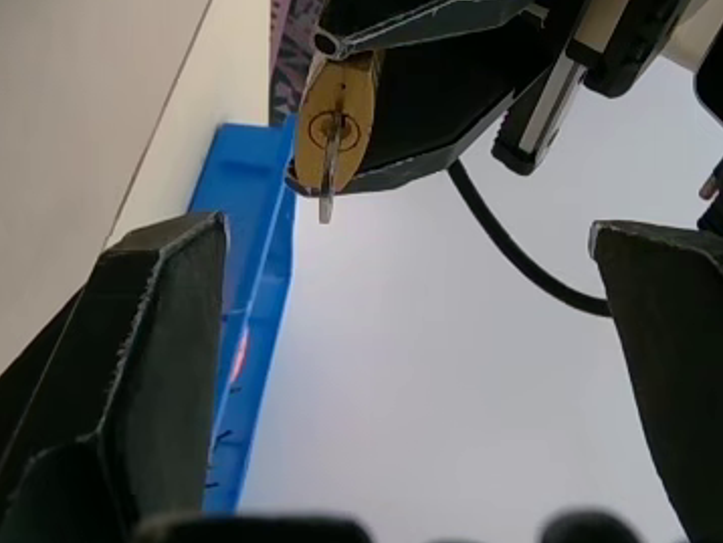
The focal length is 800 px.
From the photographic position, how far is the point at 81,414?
0.063m

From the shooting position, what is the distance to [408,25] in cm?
10.9

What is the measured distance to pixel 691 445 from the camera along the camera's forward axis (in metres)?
0.084

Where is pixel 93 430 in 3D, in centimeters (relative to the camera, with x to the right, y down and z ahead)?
(-2.0, 1.2, 6.2)

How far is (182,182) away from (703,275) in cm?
50.3

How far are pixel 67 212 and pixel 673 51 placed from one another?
262 mm

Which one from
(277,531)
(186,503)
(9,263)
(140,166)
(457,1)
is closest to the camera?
(277,531)

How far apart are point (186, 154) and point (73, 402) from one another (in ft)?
1.631

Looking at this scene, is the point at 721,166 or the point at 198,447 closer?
the point at 198,447

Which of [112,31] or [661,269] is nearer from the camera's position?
[661,269]

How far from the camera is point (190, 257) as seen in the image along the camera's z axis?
85 mm

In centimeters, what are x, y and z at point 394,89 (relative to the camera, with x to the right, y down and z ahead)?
(0.6, -3.2, 13.9)

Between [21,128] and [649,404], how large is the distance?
0.248 m

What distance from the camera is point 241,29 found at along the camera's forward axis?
625 millimetres

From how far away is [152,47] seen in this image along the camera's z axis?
16.25 inches

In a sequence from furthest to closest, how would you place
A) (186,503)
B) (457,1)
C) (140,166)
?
(140,166)
(457,1)
(186,503)

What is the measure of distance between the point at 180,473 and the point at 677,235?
6.1 centimetres

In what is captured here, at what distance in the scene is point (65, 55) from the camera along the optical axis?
0.993 ft

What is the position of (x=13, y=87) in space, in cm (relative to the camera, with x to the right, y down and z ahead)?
(-11.7, -6.2, 26.6)

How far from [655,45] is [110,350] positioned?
0.407 ft

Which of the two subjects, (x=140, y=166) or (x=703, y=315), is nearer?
(x=703, y=315)

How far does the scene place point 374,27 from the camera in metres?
0.106

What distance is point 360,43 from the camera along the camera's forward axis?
0.106 meters
